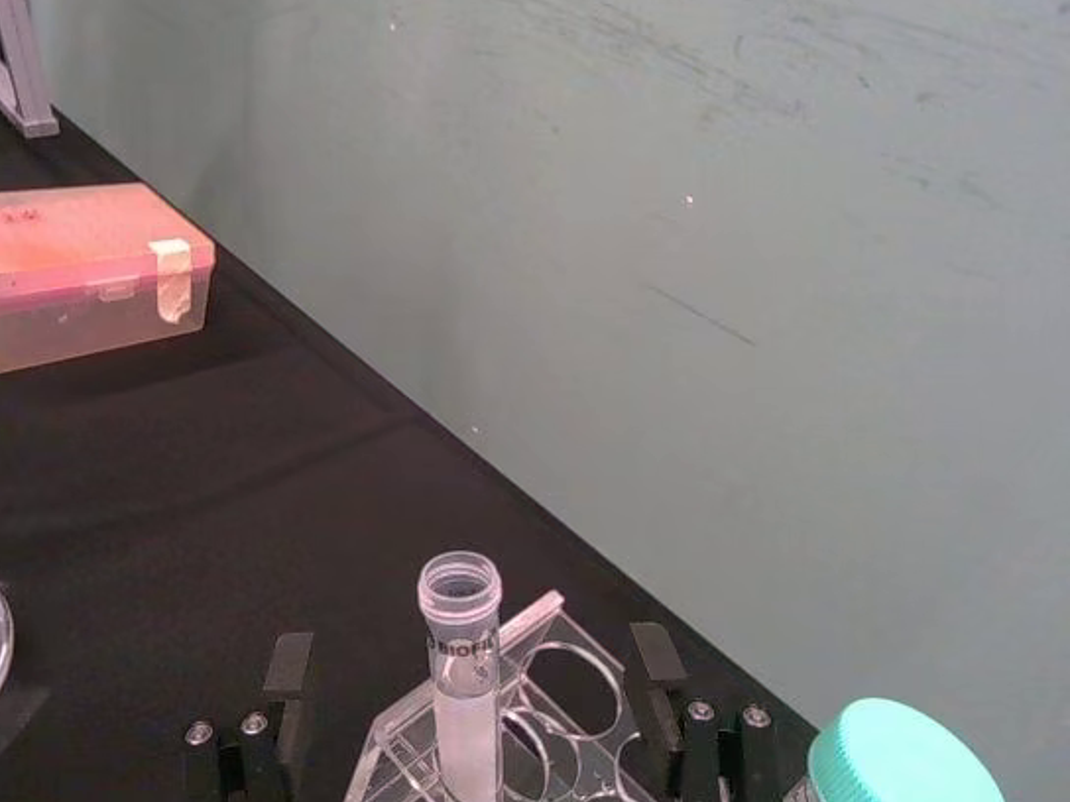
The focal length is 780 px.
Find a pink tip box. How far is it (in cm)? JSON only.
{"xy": [54, 274], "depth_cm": 35.6}
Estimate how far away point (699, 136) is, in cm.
64.1
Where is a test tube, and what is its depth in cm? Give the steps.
Pixel: (461, 582)
Opposite edges: (433, 680), (498, 680)
Size in the image = 498 − 433 = 65 px
True size ≈ 1.5 cm
Depth = focal length × true size / size in the image = 780 × 1.5 / 65 = 18.0 cm
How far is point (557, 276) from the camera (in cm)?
77.7
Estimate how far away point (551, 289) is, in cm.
78.8
